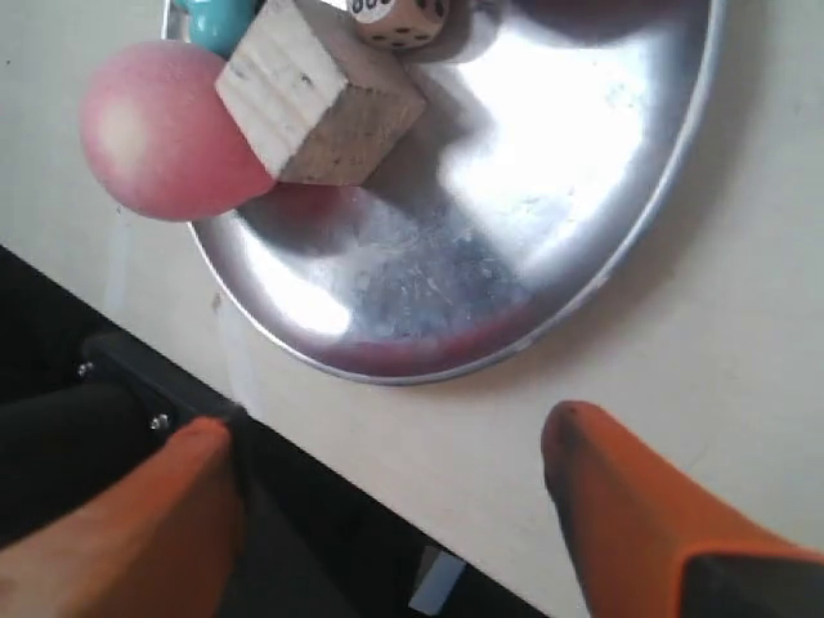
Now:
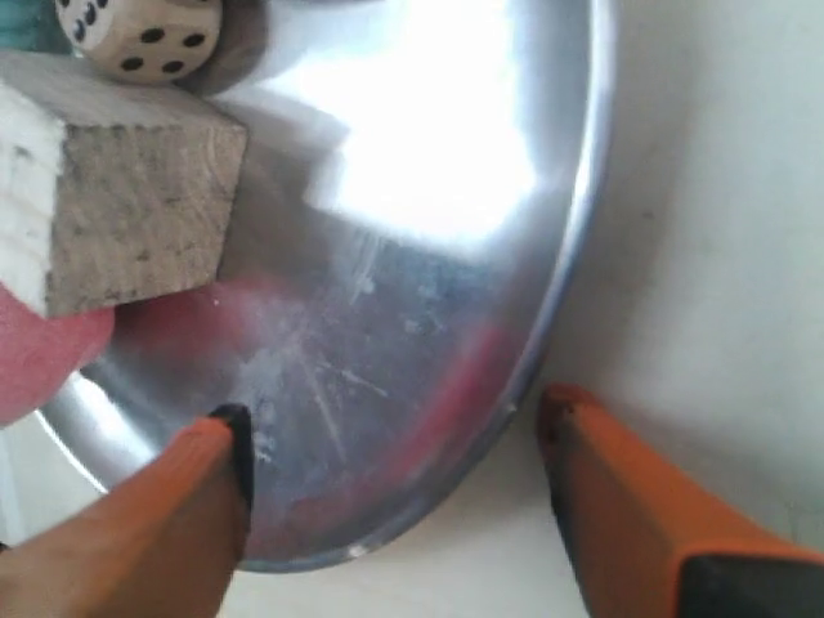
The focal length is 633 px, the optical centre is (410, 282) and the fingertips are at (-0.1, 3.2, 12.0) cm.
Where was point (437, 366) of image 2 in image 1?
[491, 301]
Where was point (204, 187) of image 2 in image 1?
[387, 131]
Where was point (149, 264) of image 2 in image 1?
[336, 166]
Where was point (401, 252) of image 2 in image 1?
[495, 227]
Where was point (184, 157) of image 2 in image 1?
[389, 113]
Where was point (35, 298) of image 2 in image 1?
[274, 166]
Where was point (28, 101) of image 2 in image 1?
[328, 55]
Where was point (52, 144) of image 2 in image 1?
[334, 88]
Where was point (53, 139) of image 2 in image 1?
[336, 86]
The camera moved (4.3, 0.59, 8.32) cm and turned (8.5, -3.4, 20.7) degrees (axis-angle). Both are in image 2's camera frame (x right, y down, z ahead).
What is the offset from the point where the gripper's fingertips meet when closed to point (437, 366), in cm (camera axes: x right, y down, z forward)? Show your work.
Same point in image 1: (491, 301)
Lens distortion: small
Corrected for the turn = (491, 301) rotated by (-8.5, 3.4, -20.7) degrees = (549, 357)
Shift in x = 549 - 437 = 112 px
Pixels from centre = 549 - 410 = 139 px
Depth = (focal length * move right - pixels from centre * move ahead) / shift = (633 * 4.3 - 139 * 8.32) / 112 = (2721.9 - 1156.48) / 112 = 1565.42 / 112 = 14.0 cm
Right of the camera = (x - centre x) * depth / focal length = (437 - 410) * 14.0 / 633 = 0.6 cm
Down from the camera = (y - centre y) * depth / focal length = (366 - 282) * 14.0 / 633 = 1.9 cm
Offset = (right, down, depth) - fingertips = (0.6, 1.9, 14.0) - (-0.1, 3.2, 12.0) = (0.7, -1.3, 2.0) cm
Is that point where the fingertips would close? no
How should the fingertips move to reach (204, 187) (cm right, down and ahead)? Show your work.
Same point in image 1: (387, 131)
Lens distortion: small
Corrected for the turn = (387, 131) rotated by (-8.5, 3.4, -20.7) degrees = (390, 237)
Shift in x = 390 - 204 = 186 px
Pixels from centre = 390 - 410 = -20 px
Depth = (focal length * move right - pixels from centre * move ahead) / shift = (633 * 4.3 - (-20) * 8.32) / 186 = (2721.9 - (-166.4)) / 186 = 2888.3 / 186 = 15.5 cm
Right of the camera = (x - centre x) * depth / focal length = (204 - 410) * 15.5 / 633 = -5.0 cm
Down from the camera = (y - centre y) * depth / focal length = (187 - 282) * 15.5 / 633 = -2.3 cm
Offset = (right, down, depth) - fingertips = (-5.0, -2.3, 15.5) - (-0.1, 3.2, 12.0) = (-4.9, -5.5, 3.5) cm
Is that point where the fingertips would close? no
